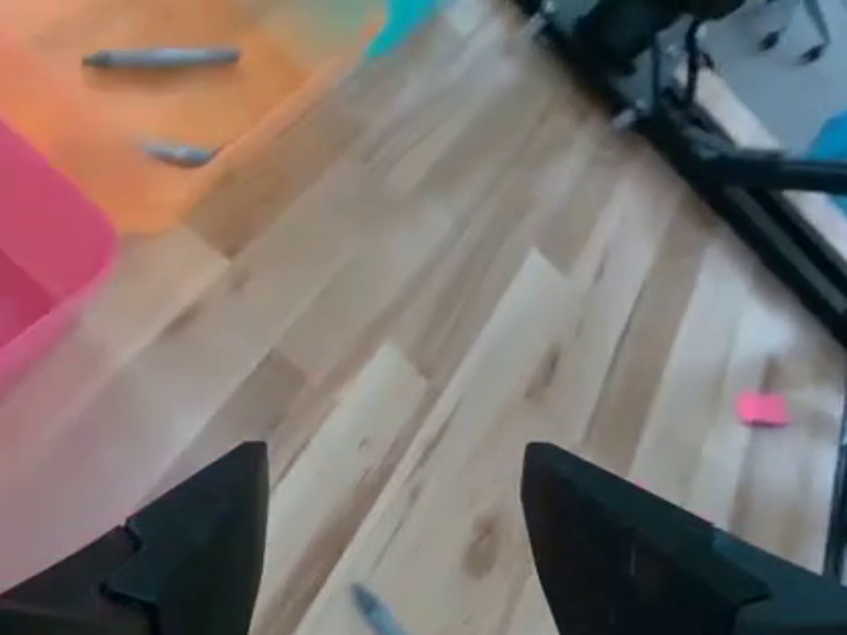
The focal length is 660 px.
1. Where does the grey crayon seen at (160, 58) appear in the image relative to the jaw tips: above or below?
In the image, the grey crayon seen at (160, 58) is above the jaw tips.
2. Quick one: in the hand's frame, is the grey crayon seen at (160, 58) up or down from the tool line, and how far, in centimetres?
The gripper's vertical error to the grey crayon seen at (160, 58), expressed in its own frame, is 8.8 centimetres up.
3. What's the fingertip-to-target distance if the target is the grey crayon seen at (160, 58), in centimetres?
The grey crayon seen at (160, 58) is 31.9 centimetres away.
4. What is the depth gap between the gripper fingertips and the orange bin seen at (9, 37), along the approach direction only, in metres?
The orange bin seen at (9, 37): 0.252 metres.
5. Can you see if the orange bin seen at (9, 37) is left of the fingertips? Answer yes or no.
yes
